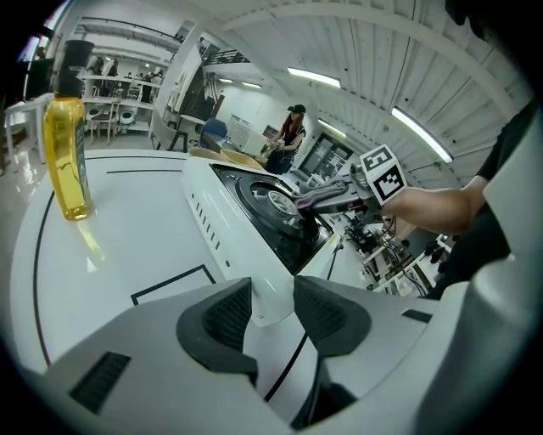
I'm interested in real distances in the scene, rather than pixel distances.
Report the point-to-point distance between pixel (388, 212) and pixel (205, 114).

Roughly 138.4 inches.

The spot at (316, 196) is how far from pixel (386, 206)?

Around 6.0 inches, point to point.

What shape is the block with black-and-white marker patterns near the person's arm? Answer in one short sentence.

It is a cube.

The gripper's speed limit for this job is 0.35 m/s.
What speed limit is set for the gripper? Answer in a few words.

0.35 m/s

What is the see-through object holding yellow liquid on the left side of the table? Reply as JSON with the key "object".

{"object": "bottle"}

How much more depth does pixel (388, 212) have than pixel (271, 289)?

by 4.7 inches

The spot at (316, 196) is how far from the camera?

That's 10.3 inches.

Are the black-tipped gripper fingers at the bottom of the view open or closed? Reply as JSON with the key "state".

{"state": "open"}

